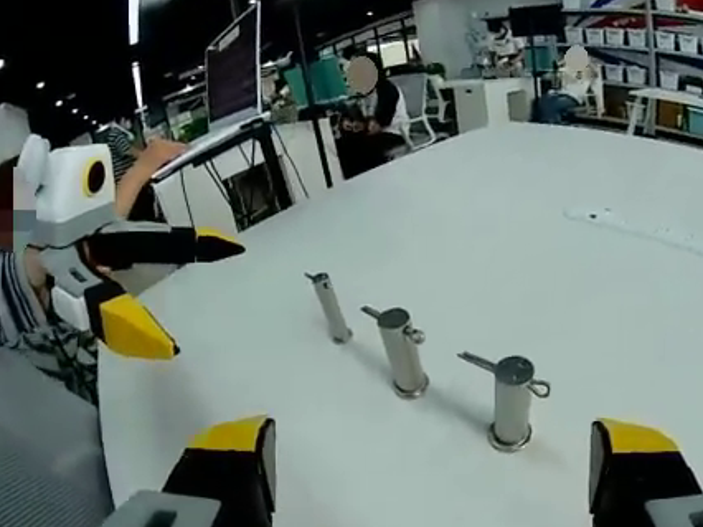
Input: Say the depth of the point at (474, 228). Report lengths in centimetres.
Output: About 40.9 centimetres.
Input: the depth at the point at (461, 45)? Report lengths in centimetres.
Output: About 486.9 centimetres.
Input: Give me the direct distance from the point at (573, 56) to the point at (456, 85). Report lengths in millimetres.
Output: About 2042 millimetres.
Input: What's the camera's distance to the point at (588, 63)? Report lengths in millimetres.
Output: About 3420 millimetres.
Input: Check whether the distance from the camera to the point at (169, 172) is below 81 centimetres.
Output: Yes.
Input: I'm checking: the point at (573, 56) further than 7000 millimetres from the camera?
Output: No.
